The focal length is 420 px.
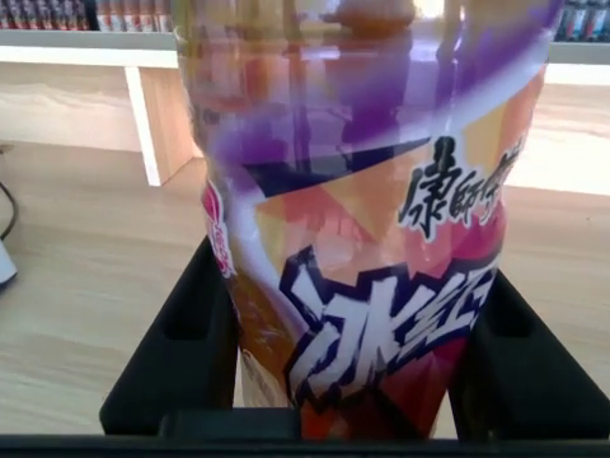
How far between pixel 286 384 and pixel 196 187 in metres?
0.39

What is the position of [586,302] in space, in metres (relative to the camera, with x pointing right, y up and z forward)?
(0.221, -0.057, 0.322)

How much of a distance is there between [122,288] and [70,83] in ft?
1.09

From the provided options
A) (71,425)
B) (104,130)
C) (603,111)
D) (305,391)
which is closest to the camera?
(305,391)

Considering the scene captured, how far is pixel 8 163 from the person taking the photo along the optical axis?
0.52 metres

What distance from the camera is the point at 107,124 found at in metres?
0.53

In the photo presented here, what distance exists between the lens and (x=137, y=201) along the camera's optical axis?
42.8 centimetres

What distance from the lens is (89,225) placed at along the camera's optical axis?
39.2 cm

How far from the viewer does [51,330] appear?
28.0 cm

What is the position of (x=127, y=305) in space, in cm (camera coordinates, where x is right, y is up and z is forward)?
(-12.9, -5.6, 30.1)

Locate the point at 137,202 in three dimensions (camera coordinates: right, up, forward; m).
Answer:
(-0.171, 0.026, 0.426)

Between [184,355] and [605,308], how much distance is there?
0.35 metres

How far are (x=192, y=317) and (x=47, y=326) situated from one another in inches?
9.95

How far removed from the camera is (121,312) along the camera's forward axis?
0.968ft

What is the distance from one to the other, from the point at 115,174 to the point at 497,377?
0.49 meters

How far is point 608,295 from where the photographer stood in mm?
328

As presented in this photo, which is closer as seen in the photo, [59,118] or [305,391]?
[305,391]

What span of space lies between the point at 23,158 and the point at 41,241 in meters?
0.23

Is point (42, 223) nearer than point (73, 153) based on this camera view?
Yes

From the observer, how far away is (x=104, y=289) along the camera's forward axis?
0.32 metres

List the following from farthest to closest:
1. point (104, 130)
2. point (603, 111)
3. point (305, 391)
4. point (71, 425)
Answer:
point (104, 130), point (603, 111), point (71, 425), point (305, 391)

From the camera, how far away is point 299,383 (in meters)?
0.08

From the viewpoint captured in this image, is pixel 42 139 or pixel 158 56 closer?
pixel 158 56
